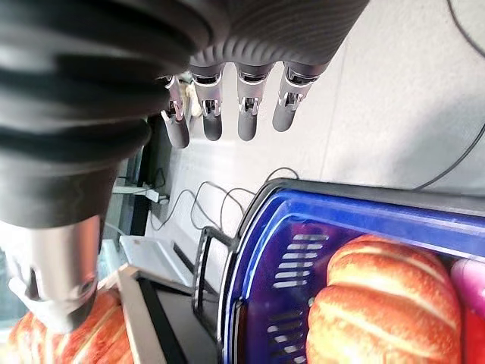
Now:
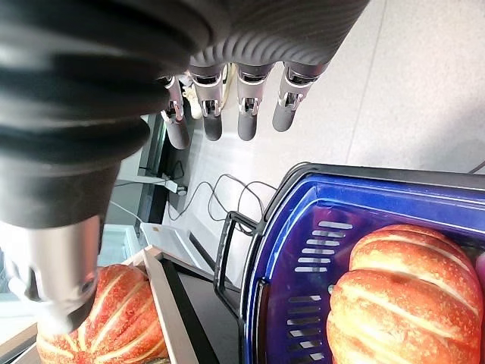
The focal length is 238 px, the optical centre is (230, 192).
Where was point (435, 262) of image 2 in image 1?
[410, 275]
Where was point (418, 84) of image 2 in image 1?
[387, 89]
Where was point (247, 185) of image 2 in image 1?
[229, 192]
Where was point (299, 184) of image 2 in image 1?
[270, 199]
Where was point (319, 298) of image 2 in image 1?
[300, 312]
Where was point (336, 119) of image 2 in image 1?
[311, 125]
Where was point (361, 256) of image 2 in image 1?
[337, 270]
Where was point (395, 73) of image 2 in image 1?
[364, 78]
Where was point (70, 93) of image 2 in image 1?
on the gripper
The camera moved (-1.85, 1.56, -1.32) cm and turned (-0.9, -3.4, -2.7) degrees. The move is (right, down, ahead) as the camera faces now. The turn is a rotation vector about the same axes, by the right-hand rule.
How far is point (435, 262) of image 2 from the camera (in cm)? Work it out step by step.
In image 1: (410, 275)
Lens distortion: small
Without the rotation = (410, 275) rotated by (0.9, 3.4, 2.7) degrees = (428, 284)
Disparity in y = 284 - 262 = 22 px
Pixels from centre = 284 - 192 = 92 px
Depth = (focal length · move down - pixels from centre · move ahead) / disparity = (238 · 1.56 - 92 · (-1.32)) / 22 = (371.28 - (-121.44)) / 22 = 492.72 / 22 = 22.4 cm
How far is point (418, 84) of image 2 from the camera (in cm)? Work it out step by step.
In image 1: (387, 89)
Lens distortion: small
Without the rotation = (387, 89) rotated by (0.9, 3.4, 2.7) degrees = (414, 88)
Disparity in x = 414 - 418 = -4 px, too small to triangulate
Depth by eye ≈ 49.3 cm
